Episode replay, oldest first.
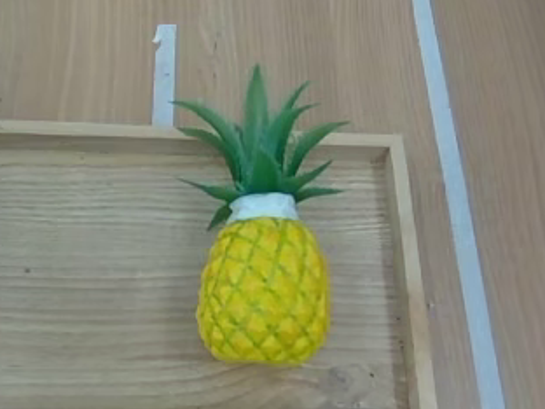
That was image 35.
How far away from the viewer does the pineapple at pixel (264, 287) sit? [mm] 278 mm
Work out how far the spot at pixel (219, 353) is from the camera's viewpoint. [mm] 289 mm
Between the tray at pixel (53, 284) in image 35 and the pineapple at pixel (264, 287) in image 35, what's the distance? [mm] 117 mm
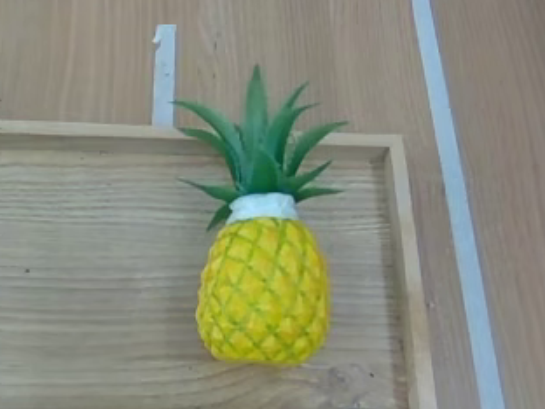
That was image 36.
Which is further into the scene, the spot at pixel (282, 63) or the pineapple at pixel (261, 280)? The spot at pixel (282, 63)
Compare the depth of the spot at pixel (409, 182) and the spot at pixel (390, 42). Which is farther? The spot at pixel (390, 42)
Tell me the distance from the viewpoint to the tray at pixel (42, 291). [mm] 326 mm
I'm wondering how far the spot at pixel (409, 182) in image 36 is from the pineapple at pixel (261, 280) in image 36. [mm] 118 mm
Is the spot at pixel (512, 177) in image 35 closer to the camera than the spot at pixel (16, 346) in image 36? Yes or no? No
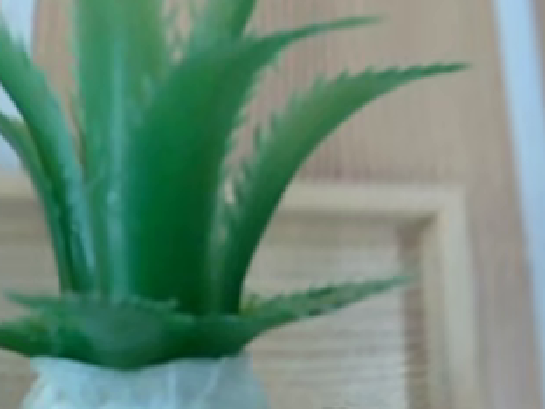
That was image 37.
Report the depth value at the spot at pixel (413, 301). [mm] 218 mm
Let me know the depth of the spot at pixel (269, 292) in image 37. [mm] 219 mm
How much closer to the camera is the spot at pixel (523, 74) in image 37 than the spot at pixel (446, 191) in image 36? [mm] 118 mm
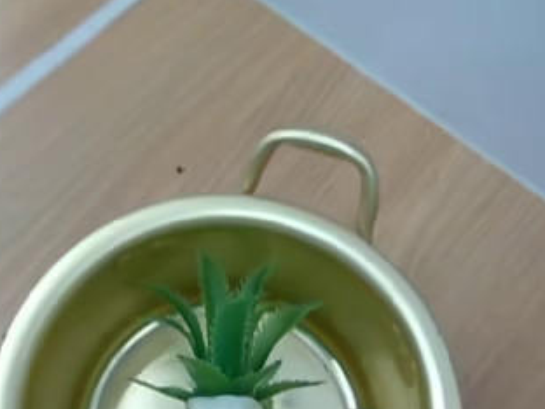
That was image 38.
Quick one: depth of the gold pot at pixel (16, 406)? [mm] 231 mm
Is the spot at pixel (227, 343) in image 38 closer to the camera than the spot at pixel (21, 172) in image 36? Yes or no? Yes
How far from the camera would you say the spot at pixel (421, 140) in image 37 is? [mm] 253 mm
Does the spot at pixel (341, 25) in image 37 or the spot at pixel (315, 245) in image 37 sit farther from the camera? The spot at pixel (341, 25) in image 37
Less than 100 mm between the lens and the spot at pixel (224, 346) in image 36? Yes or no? No
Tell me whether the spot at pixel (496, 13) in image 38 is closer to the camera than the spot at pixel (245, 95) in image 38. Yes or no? Yes
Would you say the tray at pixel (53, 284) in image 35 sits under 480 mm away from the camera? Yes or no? Yes
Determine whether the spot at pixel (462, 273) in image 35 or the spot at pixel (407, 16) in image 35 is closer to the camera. The spot at pixel (462, 273) in image 35
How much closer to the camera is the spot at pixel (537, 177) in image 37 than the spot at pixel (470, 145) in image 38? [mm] 128 mm
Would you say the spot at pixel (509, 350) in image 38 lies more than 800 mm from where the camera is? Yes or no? No
